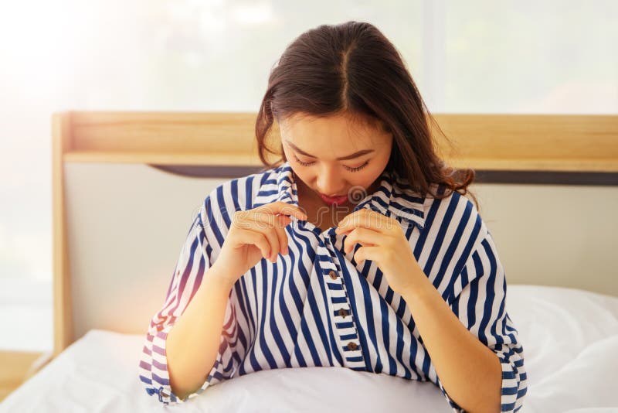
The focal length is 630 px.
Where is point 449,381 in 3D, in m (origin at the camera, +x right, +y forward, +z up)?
(0.20, 0.89, -0.25)

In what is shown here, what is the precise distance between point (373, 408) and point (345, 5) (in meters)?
1.25

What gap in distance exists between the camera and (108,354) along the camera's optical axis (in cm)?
167

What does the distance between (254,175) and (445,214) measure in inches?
13.8

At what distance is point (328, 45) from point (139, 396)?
91 centimetres

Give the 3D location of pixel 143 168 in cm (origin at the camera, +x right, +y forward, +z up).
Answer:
(-48, 183, 11)

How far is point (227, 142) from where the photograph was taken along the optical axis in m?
1.88

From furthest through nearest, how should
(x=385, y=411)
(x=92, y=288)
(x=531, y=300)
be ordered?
(x=92, y=288)
(x=531, y=300)
(x=385, y=411)

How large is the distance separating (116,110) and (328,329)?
1.24 m

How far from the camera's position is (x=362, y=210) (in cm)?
87

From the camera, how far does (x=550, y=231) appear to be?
1.74m

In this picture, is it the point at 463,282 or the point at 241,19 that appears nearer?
the point at 463,282

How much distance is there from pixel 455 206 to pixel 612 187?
3.00 ft

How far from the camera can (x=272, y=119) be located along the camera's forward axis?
1010 mm

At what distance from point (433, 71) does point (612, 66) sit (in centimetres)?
50

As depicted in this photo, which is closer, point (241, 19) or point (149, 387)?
point (149, 387)

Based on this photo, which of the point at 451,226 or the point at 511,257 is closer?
the point at 451,226

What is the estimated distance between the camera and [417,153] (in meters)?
0.96

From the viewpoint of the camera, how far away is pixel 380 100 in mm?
881

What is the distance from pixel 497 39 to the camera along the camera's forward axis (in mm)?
1779

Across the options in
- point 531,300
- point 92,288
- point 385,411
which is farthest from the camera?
point 92,288

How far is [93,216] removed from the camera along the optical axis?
6.14 feet

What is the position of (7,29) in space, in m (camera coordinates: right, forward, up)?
(-0.92, 1.92, 0.54)
